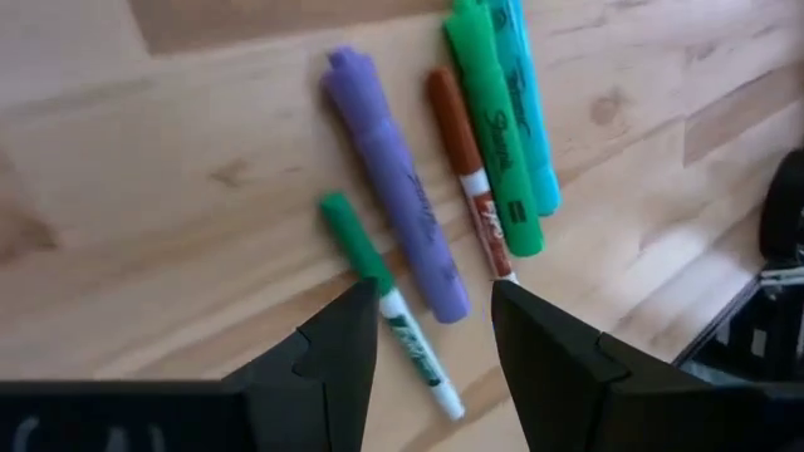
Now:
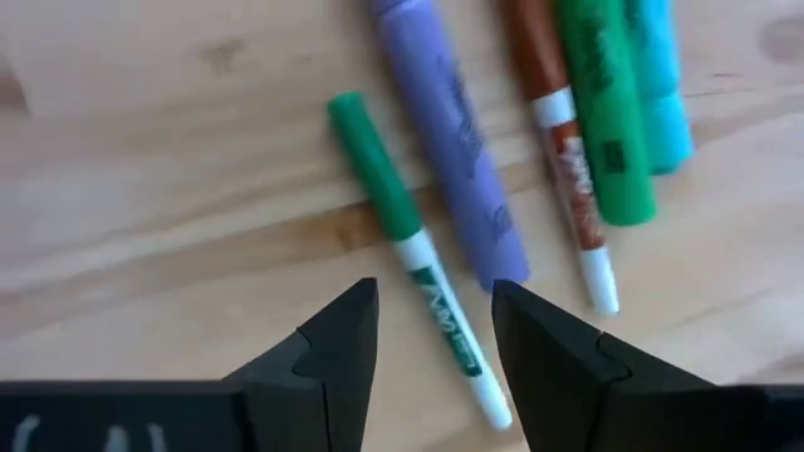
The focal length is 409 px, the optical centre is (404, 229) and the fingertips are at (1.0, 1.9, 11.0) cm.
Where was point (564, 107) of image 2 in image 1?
[482, 182]
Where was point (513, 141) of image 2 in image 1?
[448, 205]
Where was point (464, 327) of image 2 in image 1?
[428, 352]
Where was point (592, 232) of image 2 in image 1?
[505, 264]
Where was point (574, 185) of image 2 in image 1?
[493, 232]
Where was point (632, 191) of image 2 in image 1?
[530, 233]
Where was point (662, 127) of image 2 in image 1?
[543, 186]
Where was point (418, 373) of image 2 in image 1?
[395, 392]
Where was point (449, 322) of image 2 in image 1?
[416, 350]
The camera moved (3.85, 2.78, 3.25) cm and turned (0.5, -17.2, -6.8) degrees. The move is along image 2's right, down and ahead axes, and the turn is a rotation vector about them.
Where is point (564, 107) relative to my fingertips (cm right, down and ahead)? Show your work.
Match in image 1: (482, 182)
Lens distortion: small
Without the rotation = (482, 182) rotated by (-0.5, 17.2, 6.8) degrees = (627, 199)
Parallax in y = 199 − 107 = 92 px
Pixels from centre = 199 − 229 = -30 px
Depth = (focal length × move down − pixels from centre × move ahead) ÷ parallax = (409 × 2.78 − (-30) × 3.25) ÷ 92 = (1137.02 − (-97.5)) ÷ 92 = 1234.52 ÷ 92 = 13.4 cm
Right of the camera = (x − centre x) × depth ÷ focal length = (564 − 404) × 13.4 ÷ 409 = 5.2 cm
Down from the camera = (y − centre y) × depth ÷ focal length = (107 − 229) × 13.4 ÷ 409 = -4.0 cm
Offset = (right, down, depth) − fingertips = (5.2, -4.0, 13.4) − (1.0, 1.9, 11.0) = (4.2, -5.9, 2.4) cm
If I closed now, would that point be between the fingertips? no
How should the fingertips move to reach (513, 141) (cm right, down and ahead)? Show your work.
Match in image 1: (448, 205)
Lens distortion: small
Without the rotation = (448, 205) rotated by (-0.5, 17.2, 6.8) degrees = (583, 220)
Parallax in y = 220 − 141 = 79 px
Pixels from centre = 220 − 229 = -9 px
Depth = (focal length × move down − pixels from centre × move ahead) ÷ parallax = (409 × 2.78 − (-9) × 3.25) ÷ 79 = (1137.02 − (-29.25)) ÷ 79 = 1166.27 ÷ 79 = 14.8 cm
Right of the camera = (x − centre x) × depth ÷ focal length = (513 − 404) × 14.8 ÷ 409 = 3.9 cm
Down from the camera = (y − centre y) × depth ÷ focal length = (141 − 229) × 14.8 ÷ 409 = -3.2 cm
Offset = (right, down, depth) − fingertips = (3.9, -3.2, 14.8) − (1.0, 1.9, 11.0) = (2.9, -5.1, 3.8) cm
If I closed now, would that point be between the fingertips? no
